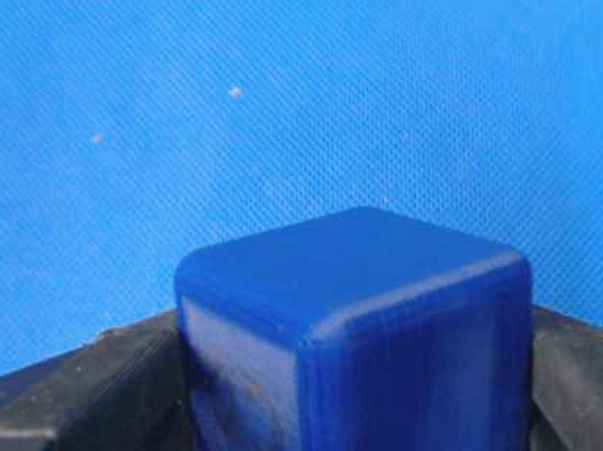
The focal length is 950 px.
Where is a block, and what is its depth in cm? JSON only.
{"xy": [356, 375], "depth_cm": 11.4}
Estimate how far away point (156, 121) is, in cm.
21.5
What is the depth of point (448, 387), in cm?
12.4
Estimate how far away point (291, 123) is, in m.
0.214
